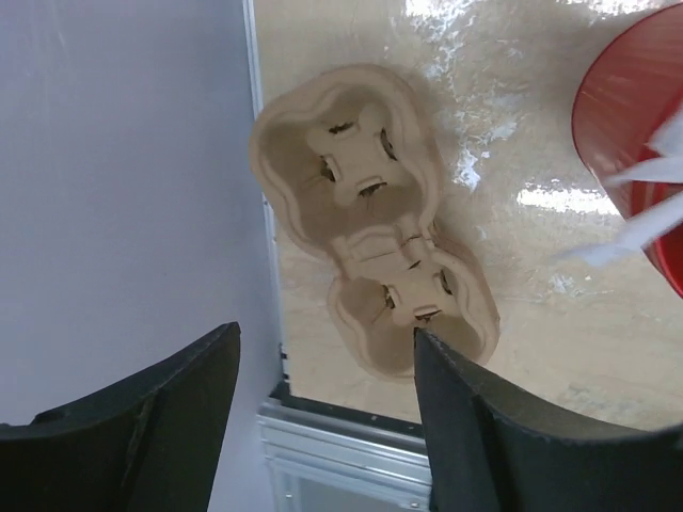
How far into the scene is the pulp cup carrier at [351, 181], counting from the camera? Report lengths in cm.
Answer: I'd estimate 28.6 centimetres.
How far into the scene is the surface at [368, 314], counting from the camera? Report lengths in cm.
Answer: I'd estimate 30.6 centimetres.
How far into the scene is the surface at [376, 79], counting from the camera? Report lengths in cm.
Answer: I'd estimate 21.8 centimetres.
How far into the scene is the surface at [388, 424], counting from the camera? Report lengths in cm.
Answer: I'd estimate 43.2 centimetres.
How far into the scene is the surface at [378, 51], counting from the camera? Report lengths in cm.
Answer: I'd estimate 27.0 centimetres.
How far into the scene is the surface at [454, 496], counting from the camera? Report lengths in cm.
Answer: I'd estimate 9.1 centimetres.
